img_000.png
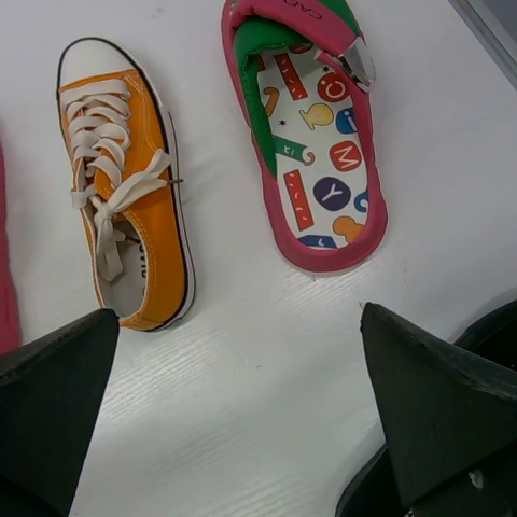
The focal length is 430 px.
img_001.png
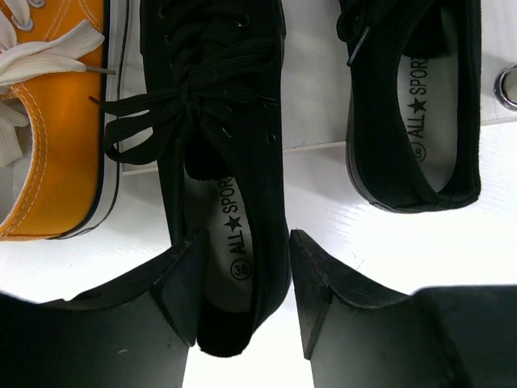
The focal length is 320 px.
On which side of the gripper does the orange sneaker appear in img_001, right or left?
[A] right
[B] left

B

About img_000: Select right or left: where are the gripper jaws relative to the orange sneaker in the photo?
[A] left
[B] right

B

